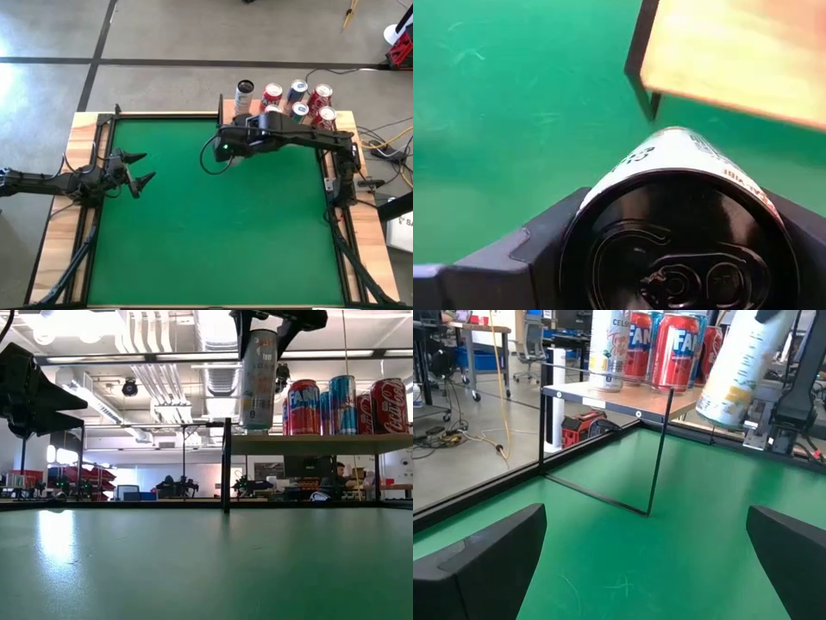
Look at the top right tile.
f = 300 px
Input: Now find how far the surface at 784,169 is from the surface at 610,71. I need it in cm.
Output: 24.2 cm
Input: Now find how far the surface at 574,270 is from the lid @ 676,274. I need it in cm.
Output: 2.4 cm
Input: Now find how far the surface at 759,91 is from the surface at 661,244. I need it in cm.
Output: 17.8 cm
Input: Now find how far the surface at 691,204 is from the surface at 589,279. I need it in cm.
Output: 3.0 cm
